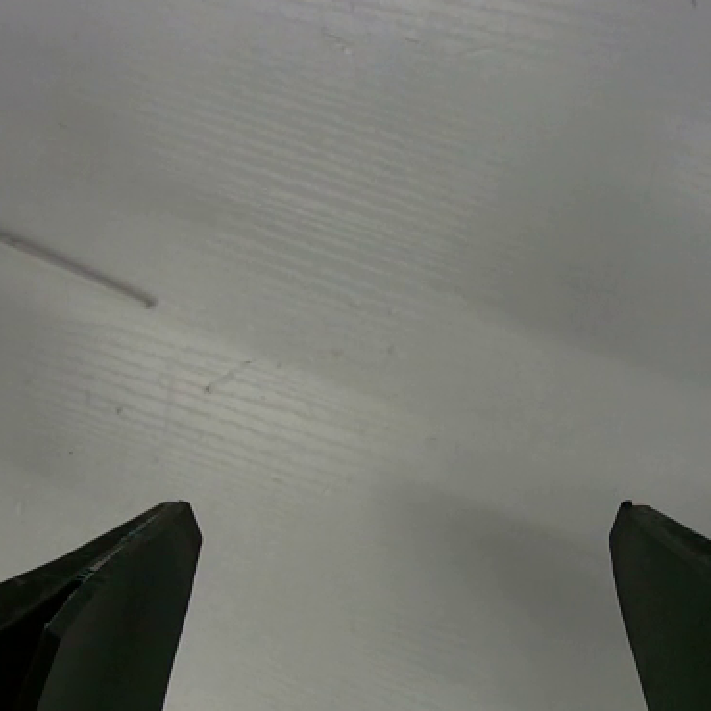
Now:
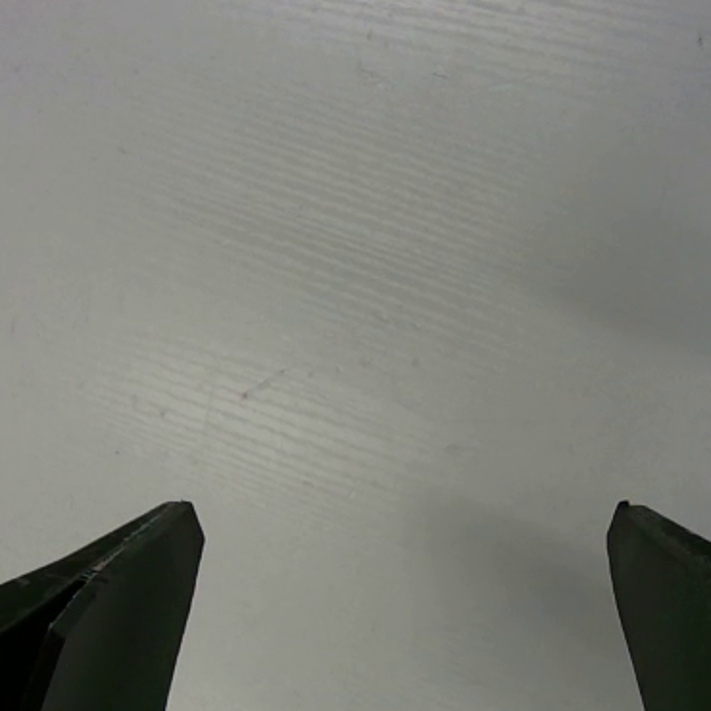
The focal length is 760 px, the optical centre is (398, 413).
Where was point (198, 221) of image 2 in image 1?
[150, 202]
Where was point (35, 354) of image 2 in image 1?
out of view
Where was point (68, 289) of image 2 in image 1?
[8, 277]
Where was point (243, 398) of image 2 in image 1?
[205, 392]
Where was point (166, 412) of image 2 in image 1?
[122, 408]
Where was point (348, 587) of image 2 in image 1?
[324, 586]
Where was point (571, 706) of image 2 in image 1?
[559, 700]
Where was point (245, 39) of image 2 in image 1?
[195, 0]
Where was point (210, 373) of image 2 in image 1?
[169, 366]
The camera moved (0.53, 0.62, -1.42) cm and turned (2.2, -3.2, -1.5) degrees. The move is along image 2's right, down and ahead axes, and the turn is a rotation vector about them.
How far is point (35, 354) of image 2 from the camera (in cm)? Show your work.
Same point in image 1: out of view, so can't triangulate
Estimated depth ≈ 28.7 cm
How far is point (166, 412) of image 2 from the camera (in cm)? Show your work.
Same point in image 1: (122, 408)
Lens distortion: small
Corrected for the turn = (122, 408) rotated by (-2.2, 3.2, 1.5) degrees = (169, 430)
Disparity in y = 430 - 412 = 18 px
Pixels from centre = 430 - 413 = 17 px
Depth = (focal length × move down - pixels from centre × move ahead) / disparity = (760 × 0.62 - 17 × (-1.42)) / 18 = (471.2 - (-24.14)) / 18 = 495.34 / 18 = 27.5 cm
